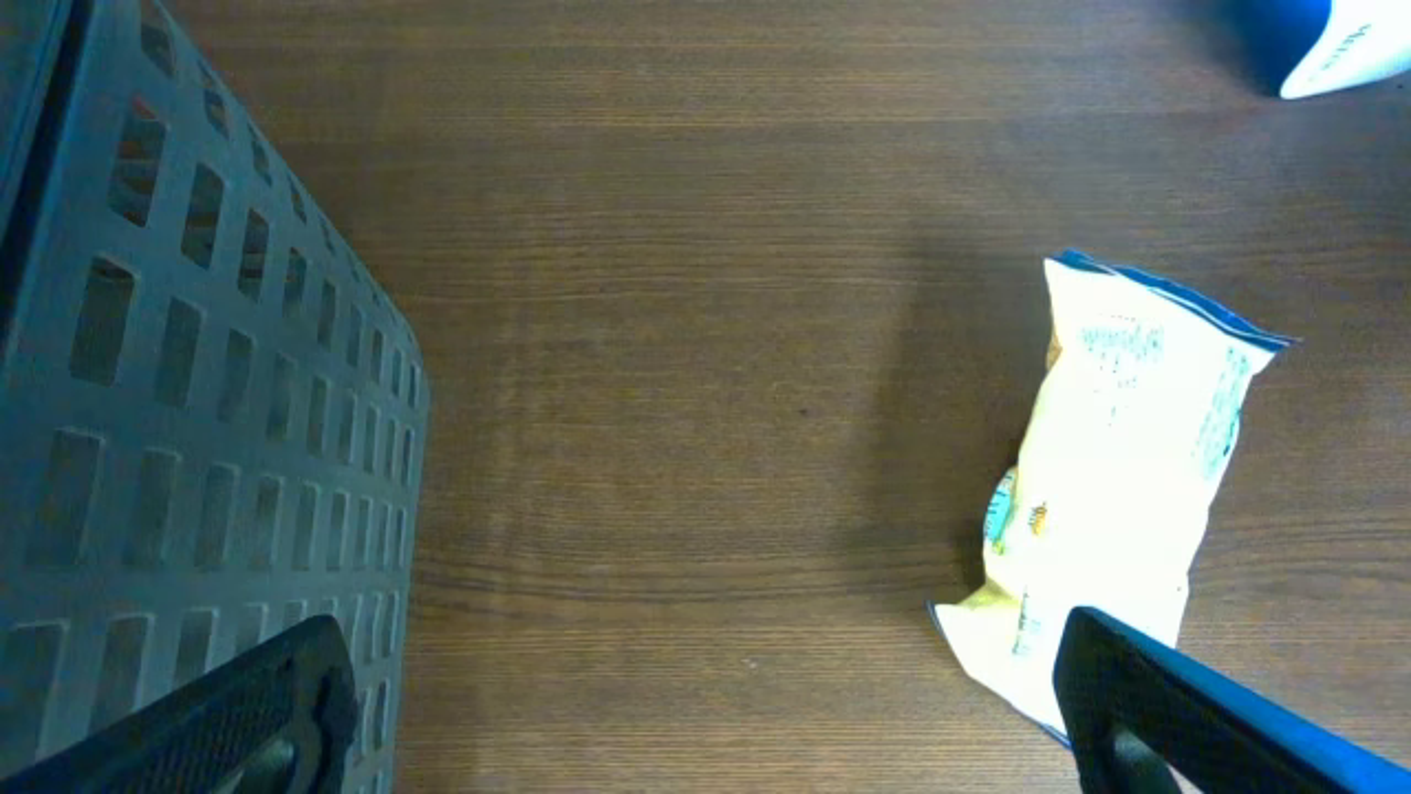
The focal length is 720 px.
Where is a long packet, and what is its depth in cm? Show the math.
Pixel: (1099, 506)
Opposite edges: (1012, 705), (1175, 286)
Size in pixels = sqrt((1175 - 1012)^2 + (705 - 286)^2) = 450 px
Actual size ≈ 20.3 cm
Depth = focal length * actual size / size in pixels = 720 * 20.3 / 450 = 32.5 cm
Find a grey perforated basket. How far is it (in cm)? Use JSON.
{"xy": [217, 395], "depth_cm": 18.5}
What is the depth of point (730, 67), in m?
0.436
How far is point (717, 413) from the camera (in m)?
0.384
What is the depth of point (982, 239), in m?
0.402
